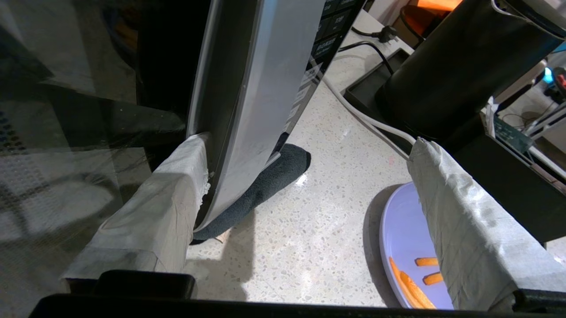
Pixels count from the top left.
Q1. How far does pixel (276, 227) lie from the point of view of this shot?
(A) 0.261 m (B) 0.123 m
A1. A

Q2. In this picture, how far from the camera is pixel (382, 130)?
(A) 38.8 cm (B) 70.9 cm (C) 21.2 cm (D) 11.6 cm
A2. A

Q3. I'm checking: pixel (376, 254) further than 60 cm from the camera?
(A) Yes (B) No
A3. B

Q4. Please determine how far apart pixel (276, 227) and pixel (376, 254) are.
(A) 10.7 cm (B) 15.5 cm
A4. A

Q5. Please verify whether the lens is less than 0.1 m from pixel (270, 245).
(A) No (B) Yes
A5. A

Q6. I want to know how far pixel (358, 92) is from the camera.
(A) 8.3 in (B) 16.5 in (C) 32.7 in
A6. B

